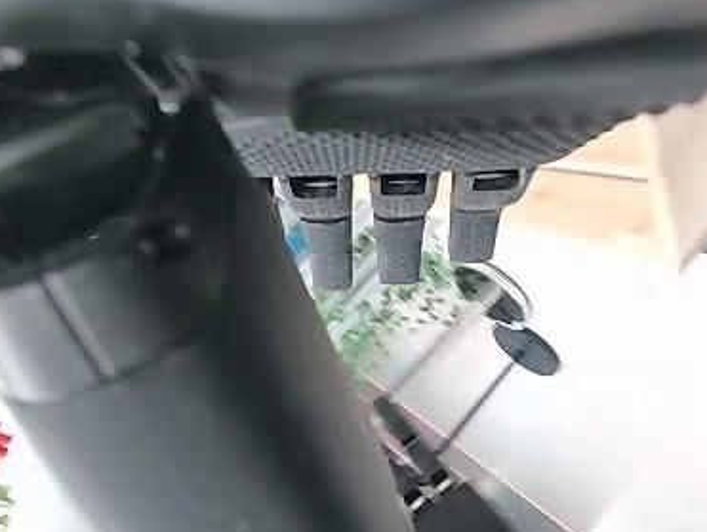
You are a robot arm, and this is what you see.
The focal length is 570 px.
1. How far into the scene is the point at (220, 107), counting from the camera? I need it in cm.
about 6.3 cm
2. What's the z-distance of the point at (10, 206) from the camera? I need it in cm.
about 5.7 cm
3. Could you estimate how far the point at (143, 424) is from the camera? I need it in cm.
about 6.1 cm
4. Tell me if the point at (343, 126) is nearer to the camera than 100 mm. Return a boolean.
true
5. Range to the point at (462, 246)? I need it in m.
about 0.168 m
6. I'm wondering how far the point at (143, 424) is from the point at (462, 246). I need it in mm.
about 122 mm
